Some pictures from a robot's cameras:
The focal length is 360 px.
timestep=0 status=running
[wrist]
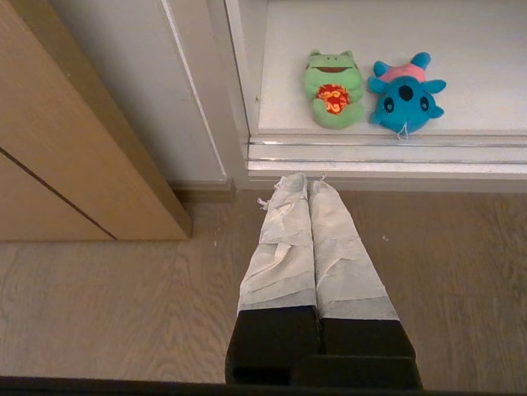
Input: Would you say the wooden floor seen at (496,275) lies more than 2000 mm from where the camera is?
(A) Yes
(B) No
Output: B
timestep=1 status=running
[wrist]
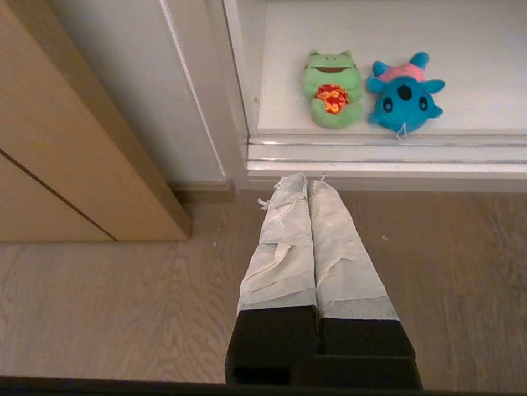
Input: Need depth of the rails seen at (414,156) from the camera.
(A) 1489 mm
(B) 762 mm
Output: B
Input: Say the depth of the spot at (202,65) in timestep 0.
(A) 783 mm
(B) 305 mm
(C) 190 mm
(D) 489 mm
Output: D
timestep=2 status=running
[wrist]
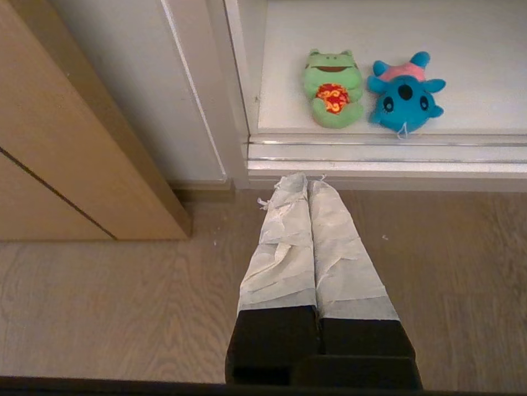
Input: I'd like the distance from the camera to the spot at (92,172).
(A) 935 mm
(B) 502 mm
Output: B
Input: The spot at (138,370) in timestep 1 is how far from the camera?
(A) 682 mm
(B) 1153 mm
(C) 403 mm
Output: A
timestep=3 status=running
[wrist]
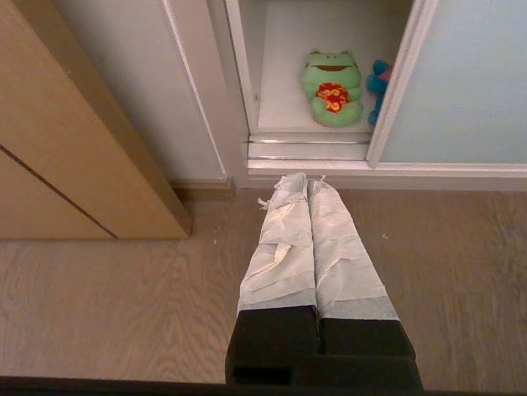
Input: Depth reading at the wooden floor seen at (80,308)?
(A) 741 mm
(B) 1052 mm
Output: A
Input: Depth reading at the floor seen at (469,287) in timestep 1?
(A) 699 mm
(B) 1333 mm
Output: A
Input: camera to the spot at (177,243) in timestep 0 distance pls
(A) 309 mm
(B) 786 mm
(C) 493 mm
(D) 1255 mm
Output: B
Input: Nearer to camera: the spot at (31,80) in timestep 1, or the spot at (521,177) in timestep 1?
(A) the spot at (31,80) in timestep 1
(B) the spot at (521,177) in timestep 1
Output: A
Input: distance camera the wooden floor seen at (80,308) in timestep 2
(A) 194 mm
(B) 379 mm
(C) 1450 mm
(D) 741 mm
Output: D
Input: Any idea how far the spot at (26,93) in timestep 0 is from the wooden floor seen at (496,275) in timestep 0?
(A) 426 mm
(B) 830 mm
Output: B
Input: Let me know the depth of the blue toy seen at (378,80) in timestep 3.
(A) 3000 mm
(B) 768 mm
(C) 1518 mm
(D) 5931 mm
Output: B
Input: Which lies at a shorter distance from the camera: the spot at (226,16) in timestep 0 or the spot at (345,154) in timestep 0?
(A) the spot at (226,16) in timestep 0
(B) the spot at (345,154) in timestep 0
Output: A
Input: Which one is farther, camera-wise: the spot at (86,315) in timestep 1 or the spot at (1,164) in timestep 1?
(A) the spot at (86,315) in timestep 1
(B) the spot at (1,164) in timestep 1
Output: A
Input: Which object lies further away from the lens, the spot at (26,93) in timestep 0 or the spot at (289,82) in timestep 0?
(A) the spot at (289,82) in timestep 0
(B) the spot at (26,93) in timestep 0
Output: A
